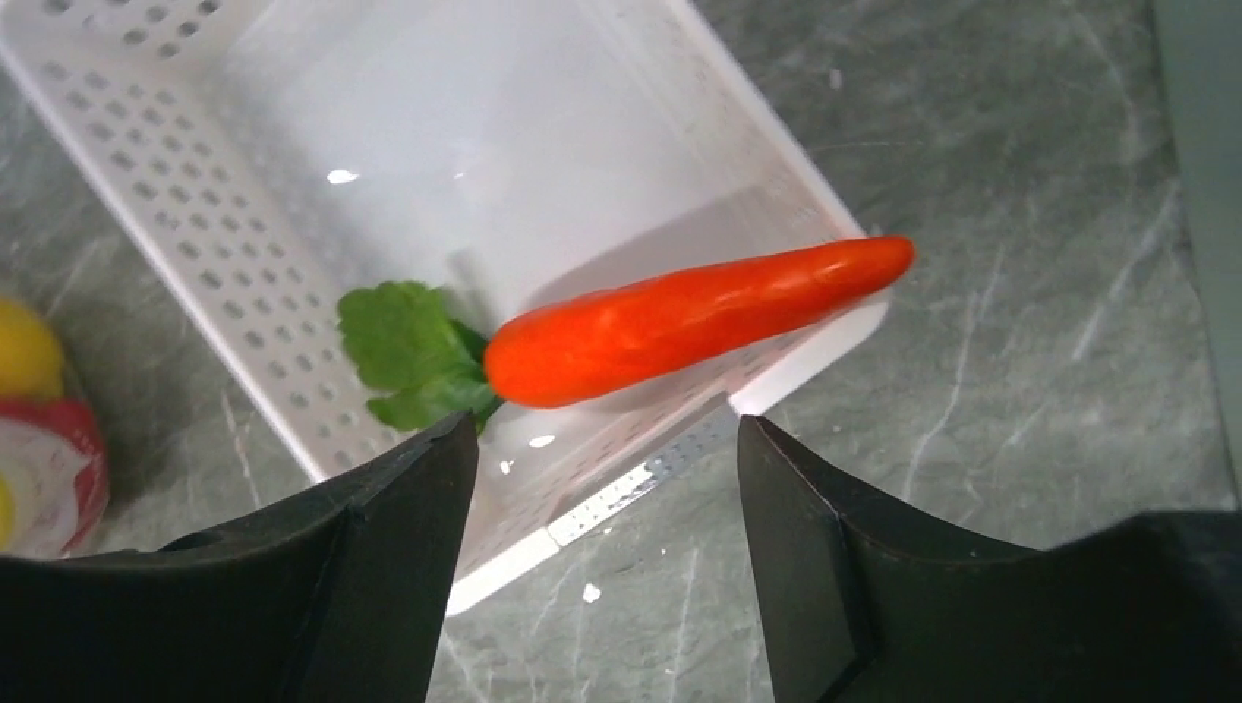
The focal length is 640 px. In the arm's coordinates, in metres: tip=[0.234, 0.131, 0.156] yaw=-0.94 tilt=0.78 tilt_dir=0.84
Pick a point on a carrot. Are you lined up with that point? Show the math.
Carrot: pixel (623, 336)
Spot straight below the gripper: (663, 374)
Gap right in the image ≈ -0.014 m
Gap up in the image ≈ 0.014 m
Image right, in the arm's axes = (cos(yaw), sin(yaw)) = (cos(-0.94), sin(-0.94)) = (0.590, -0.808)
Image up, in the arm's axes = (-sin(yaw), cos(yaw)) = (0.808, 0.590)
Move = gap right × image right + gap up × image up = -0.014 × (0.590, -0.808) + 0.014 × (0.808, 0.590) = (0.003, 0.020) m
Goal = tip + move = (0.234, 0.131) + (0.003, 0.020) = (0.237, 0.151) m
Length of the move = √(0.003² + 0.020²) = 0.02022 m
Lined up (within 0.02 m)? 0.02022 ≥ 0.02, so no
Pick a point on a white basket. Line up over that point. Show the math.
White basket: pixel (527, 153)
Spot straight below the gripper: (663, 374)
Gap right in the image ≈ -0.073 m
Gap up in the image ≈ 0.092 m
Image right, in the arm's axes = (cos(yaw), sin(yaw)) = (cos(-0.94), sin(-0.94)) = (0.590, -0.808)
Image up, in the arm's axes = (-sin(yaw), cos(yaw)) = (0.808, 0.590)
Move = gap right × image right + gap up × image up = -0.073 × (0.590, -0.808) + 0.092 × (0.808, 0.590) = (0.031, 0.113) m
Goal = tip + move = (0.234, 0.131) + (0.031, 0.113) = (0.265, 0.244) m
Length of the move = √(0.031² + 0.113²) = 0.117 m
Lined up to begin with (within 0.02 m)? 0.117 ≥ 0.02, so no
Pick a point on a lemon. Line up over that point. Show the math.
Lemon: pixel (32, 355)
Spot straight below the gripper: (663, 374)
Gap right in the image ≈ -0.322 m
Gap up in the image ≈ -0.003 m
Image right, in the arm's axes = (cos(yaw), sin(yaw)) = (cos(-0.94), sin(-0.94)) = (0.590, -0.808)
Image up, in the arm's axes = (-sin(yaw), cos(yaw)) = (0.808, 0.590)
Move = gap right × image right + gap up × image up = -0.322 × (0.590, -0.808) + (-0.003) × (0.808, 0.590) = (-0.192, 0.258) m
Goal = tip + move = (0.234, 0.131) + (-0.192, 0.258) = (0.042, 0.389) m
Length of the move = √((-0.192)² + 0.258²) = 0.322 m
Lined up to begin with (within 0.02 m)? 0.322 ≥ 0.02, so no
